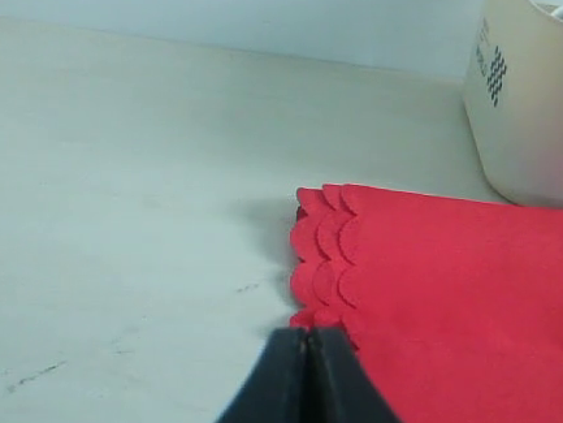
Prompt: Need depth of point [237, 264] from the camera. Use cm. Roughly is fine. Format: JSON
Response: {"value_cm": 39}

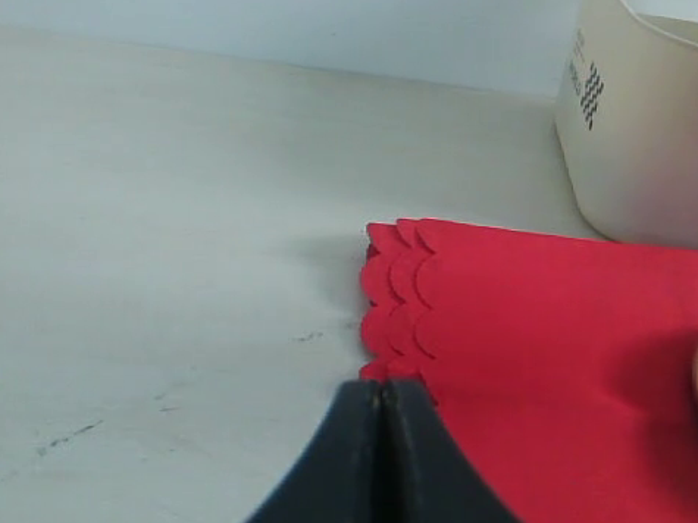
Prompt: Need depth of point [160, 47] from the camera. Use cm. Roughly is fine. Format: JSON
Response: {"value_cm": 65}

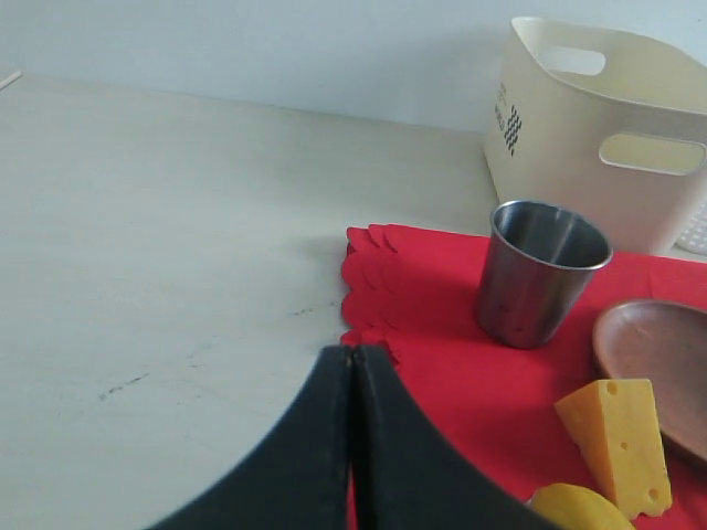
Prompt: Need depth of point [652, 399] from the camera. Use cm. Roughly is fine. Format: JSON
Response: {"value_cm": 29}

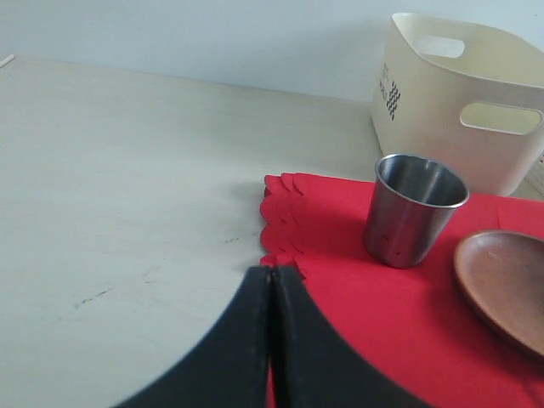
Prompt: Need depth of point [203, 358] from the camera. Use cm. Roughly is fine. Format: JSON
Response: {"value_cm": 7}

